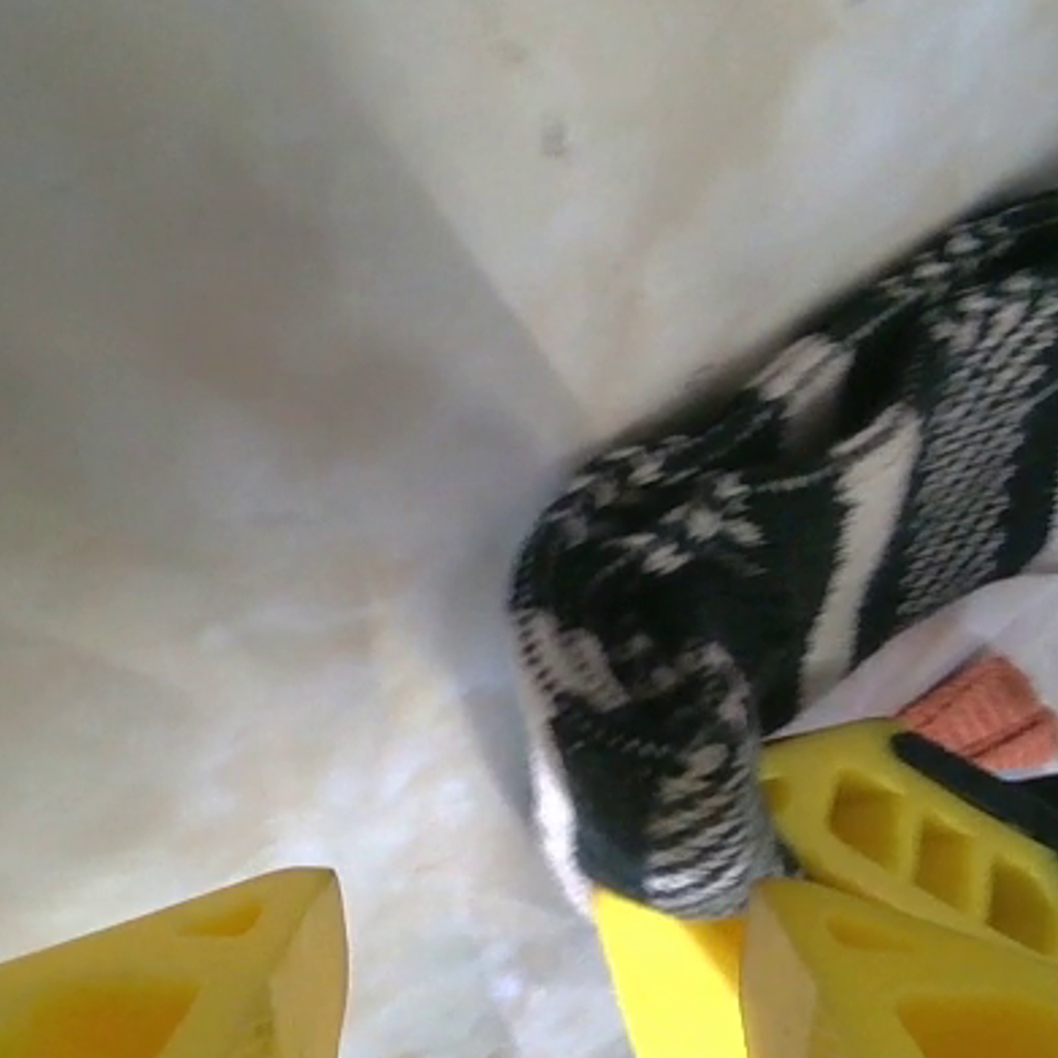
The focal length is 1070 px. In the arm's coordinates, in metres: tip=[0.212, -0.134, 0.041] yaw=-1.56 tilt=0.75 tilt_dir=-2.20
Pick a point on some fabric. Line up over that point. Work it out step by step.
Fabric: pixel (967, 428)
Spot straight below the gripper: (370, 692)
Offset right in the picture ≈ 0.076 m
Offset up in the picture ≈ 0.003 m
Picture right, in the arm's axes = (cos(yaw), sin(yaw)) = (cos(-1.56), sin(-1.56)) = (0.011, -1.000)
Picture up, in the arm's axes = (-sin(yaw), cos(yaw)) = (1.000, 0.011)
Move = offset right × picture right + offset up × picture up = 0.076 × (0.011, -1.000) + 0.003 × (1.000, 0.011) = (0.004, -0.076) m
Goal = tip + move = (0.212, -0.134) + (0.004, -0.076) = (0.216, -0.210) m
Distance to move = √(0.004² + (-0.076)²) = 0.076 m
Lined up to begin with (within 0.02 m)? 0.076 ≥ 0.02, so no
